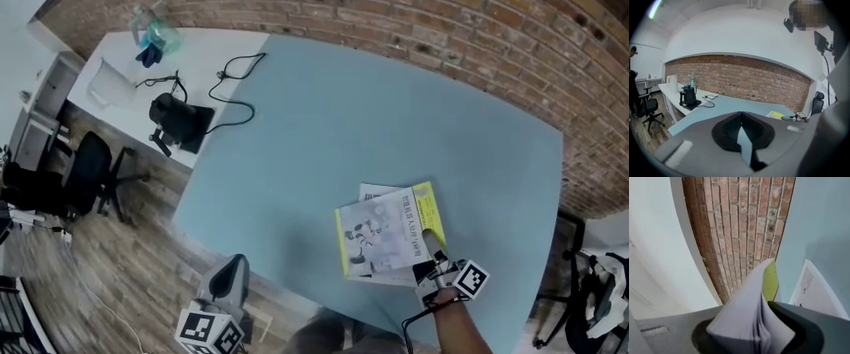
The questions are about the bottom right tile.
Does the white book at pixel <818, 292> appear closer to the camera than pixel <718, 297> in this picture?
Yes.
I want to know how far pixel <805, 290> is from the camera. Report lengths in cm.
15.3 cm.
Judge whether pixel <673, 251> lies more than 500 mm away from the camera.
Yes.
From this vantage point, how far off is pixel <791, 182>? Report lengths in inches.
12.7 in.
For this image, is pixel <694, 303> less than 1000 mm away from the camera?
No.
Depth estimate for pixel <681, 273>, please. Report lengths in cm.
106.8 cm.
